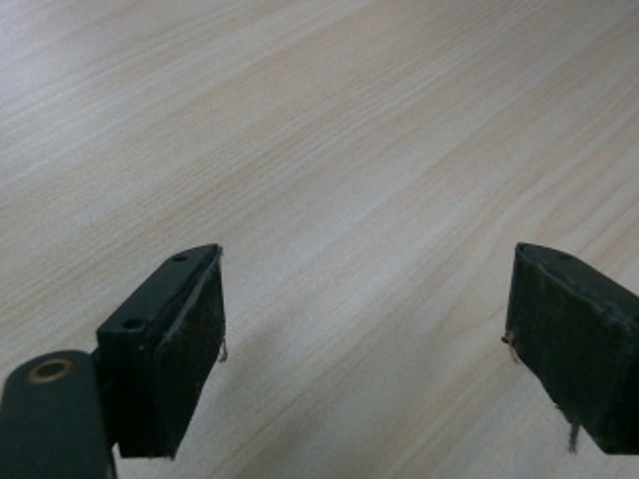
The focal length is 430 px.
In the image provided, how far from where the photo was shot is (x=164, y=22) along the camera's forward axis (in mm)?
184

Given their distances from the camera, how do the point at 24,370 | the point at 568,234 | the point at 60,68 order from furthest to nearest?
the point at 60,68, the point at 568,234, the point at 24,370

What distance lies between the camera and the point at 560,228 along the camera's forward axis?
0.464ft

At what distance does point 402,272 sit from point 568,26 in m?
0.15

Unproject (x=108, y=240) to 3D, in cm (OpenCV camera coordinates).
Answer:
(-6.4, 0.0, 13.3)

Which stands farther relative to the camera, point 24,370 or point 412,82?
point 412,82

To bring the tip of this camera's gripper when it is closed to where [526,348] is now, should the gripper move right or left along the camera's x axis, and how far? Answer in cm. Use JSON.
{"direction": "right", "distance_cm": 3.0}

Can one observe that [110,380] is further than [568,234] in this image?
No

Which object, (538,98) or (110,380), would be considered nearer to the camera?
(110,380)

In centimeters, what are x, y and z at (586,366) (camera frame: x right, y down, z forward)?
(4.5, 2.1, 7.1)

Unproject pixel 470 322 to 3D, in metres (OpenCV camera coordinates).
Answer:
(0.044, 0.024, 0.125)

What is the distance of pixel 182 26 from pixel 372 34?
0.08 meters

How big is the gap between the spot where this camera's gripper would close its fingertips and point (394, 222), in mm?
33

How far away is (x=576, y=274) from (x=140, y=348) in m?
0.08

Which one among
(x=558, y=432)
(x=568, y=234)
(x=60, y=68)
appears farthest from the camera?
(x=60, y=68)

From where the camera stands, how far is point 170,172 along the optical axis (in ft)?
0.48

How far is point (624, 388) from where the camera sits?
0.06 meters

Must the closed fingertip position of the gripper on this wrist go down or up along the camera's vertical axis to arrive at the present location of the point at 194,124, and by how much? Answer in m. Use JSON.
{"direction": "up", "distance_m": 0.048}

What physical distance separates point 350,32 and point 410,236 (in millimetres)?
101

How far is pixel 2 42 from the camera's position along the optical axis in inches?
6.86

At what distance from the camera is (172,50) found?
0.18 m

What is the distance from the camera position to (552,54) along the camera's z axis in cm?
18.3

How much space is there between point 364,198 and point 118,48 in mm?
119

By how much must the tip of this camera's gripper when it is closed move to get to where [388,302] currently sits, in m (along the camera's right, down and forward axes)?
(0.007, 0.012, 0.015)

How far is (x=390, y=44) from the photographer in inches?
7.19

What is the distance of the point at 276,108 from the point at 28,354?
0.11 metres

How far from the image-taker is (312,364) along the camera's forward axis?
118mm
